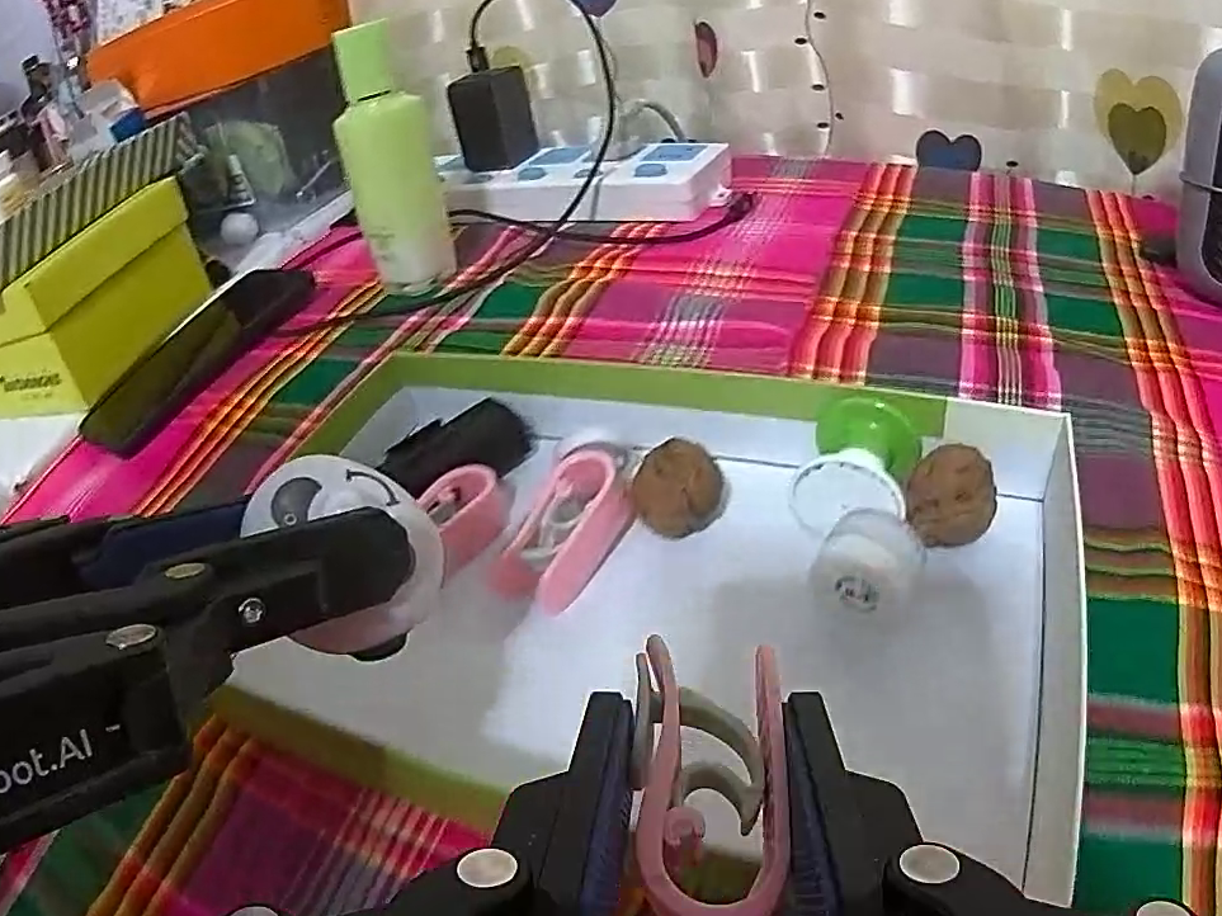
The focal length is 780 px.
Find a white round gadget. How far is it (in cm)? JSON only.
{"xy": [317, 486], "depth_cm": 14.9}
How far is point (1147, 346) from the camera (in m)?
0.293
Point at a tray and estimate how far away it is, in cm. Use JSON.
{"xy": [958, 698], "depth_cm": 18.7}
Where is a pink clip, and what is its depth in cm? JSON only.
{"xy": [578, 520], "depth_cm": 22.2}
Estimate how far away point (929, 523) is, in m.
0.206
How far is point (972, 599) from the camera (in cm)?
20.8
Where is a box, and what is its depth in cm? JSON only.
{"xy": [99, 302], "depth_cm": 37.0}
